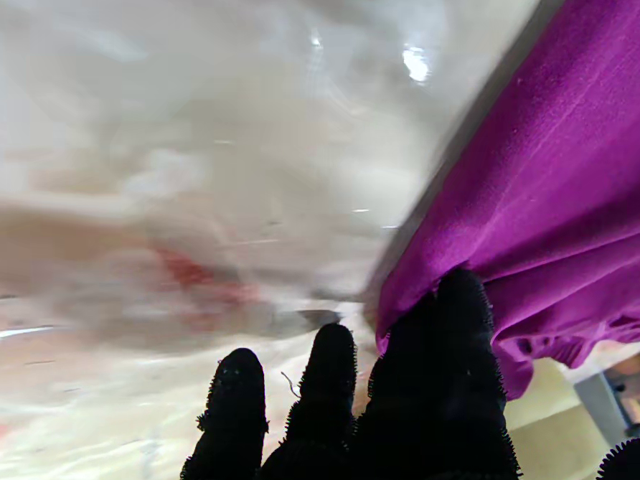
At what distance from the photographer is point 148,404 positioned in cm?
17.2

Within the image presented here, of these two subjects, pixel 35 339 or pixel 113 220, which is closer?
pixel 113 220

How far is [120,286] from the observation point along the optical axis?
10.6cm

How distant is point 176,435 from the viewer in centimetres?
21.8

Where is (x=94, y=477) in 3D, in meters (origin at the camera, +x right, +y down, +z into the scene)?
(-0.126, 0.135, 0.235)

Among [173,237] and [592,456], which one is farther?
[592,456]

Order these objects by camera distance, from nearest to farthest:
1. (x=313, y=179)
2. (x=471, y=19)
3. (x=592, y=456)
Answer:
(x=471, y=19), (x=313, y=179), (x=592, y=456)

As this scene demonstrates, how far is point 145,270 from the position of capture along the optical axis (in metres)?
0.104

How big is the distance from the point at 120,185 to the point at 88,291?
38mm

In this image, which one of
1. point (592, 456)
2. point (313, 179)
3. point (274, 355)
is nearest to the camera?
point (313, 179)

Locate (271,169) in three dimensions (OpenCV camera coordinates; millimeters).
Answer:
(-10, -15, 88)

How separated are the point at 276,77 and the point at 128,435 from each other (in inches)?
7.56

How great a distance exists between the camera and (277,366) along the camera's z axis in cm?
18.3

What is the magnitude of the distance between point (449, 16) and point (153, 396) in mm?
169

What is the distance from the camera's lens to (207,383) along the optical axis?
17.3 cm

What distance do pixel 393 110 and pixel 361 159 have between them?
14mm

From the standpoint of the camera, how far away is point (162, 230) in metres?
0.094

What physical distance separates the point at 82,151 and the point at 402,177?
2.66 inches

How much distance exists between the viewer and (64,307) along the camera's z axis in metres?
0.107

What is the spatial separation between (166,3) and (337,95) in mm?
31

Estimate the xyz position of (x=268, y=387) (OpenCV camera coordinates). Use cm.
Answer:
(-2.5, 7.5, 20.2)

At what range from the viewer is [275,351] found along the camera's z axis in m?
0.169

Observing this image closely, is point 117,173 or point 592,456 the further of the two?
point 592,456
